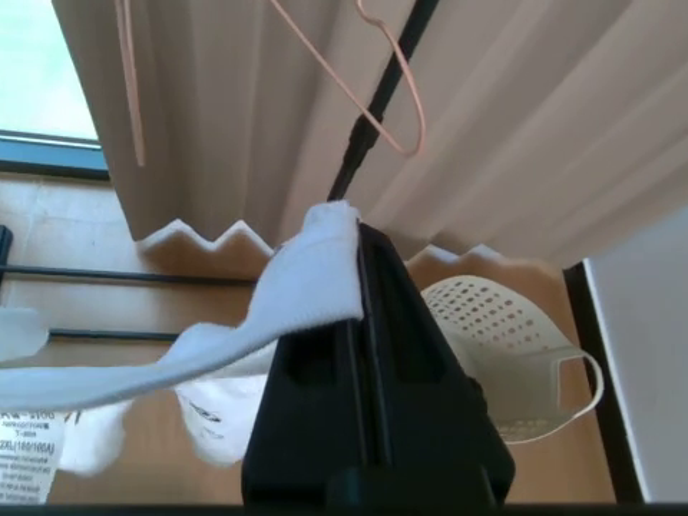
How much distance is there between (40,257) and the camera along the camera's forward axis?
122.5cm

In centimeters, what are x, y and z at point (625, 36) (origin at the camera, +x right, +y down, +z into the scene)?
(43.2, -34.1, 74.2)

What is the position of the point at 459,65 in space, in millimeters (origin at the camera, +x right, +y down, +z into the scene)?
(191, -321, 788)

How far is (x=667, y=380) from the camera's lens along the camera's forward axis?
1.302 meters

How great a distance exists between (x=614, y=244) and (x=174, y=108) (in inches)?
51.29

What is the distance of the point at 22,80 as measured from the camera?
106.9 cm

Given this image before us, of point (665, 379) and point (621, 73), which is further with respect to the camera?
point (665, 379)

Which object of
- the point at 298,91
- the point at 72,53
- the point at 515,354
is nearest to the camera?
the point at 72,53

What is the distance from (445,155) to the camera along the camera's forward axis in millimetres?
1035

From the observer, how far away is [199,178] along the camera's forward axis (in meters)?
1.046

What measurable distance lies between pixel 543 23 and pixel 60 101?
110.1 centimetres

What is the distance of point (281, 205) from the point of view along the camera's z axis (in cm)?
119.8

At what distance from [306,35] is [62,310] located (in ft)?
3.222

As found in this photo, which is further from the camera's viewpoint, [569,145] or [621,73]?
[569,145]

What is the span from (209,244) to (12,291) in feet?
1.780

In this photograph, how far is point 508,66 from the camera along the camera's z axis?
2.640ft

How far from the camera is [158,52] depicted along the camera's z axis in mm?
748

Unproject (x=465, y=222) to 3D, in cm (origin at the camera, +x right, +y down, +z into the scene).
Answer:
(33.7, -9.8, 133.4)

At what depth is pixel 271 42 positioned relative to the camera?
2.439 ft

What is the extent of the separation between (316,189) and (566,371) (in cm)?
104.2

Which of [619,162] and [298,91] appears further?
[619,162]

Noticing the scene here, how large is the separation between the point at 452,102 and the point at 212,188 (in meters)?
0.571

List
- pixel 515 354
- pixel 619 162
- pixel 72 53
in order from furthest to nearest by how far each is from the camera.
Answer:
pixel 515 354 > pixel 619 162 > pixel 72 53
